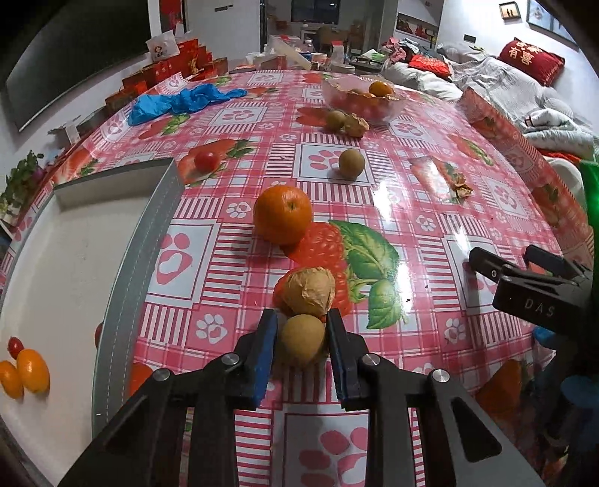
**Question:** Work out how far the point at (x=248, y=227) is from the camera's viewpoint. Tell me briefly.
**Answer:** The point at (x=248, y=227) sits 16.7 cm from the camera.

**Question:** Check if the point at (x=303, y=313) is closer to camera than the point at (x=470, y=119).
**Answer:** yes

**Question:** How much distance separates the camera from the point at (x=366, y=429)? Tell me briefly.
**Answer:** Along the camera's viewing axis, the point at (x=366, y=429) is 9.5 cm out.

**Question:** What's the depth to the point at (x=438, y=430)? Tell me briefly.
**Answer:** The z-distance from the camera to the point at (x=438, y=430) is 4.3 cm.

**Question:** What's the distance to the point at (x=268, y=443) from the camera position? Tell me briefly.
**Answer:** The estimated depth of the point at (x=268, y=443) from the camera is 9.0 cm.

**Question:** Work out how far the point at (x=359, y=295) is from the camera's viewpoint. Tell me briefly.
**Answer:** Looking through the camera, the point at (x=359, y=295) is about 14.0 cm away.

